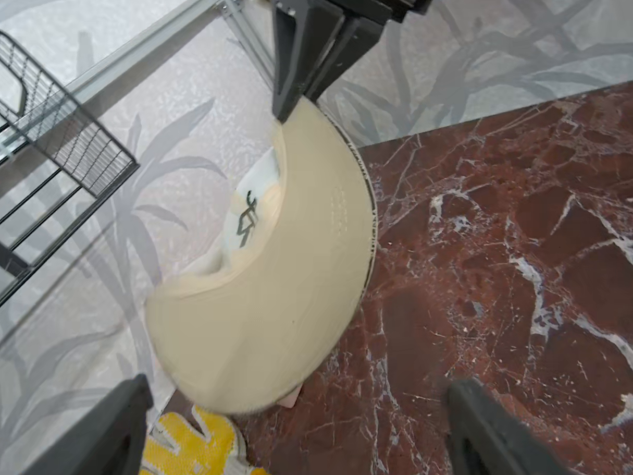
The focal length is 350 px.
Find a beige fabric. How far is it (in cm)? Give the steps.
Position in the image: (246, 326)
Edge pixels: (186, 395), (360, 163)
Size in pixels = sqrt((360 - 186)^2 + (395 - 163)^2) = 290 px
Real size ≈ 15.9 cm
Depth = focal length * real size / size in pixels = 350 * 15.9 / 290 = 19.2 cm
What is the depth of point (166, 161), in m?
0.615
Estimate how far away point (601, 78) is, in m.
0.517
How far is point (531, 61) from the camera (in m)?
0.548
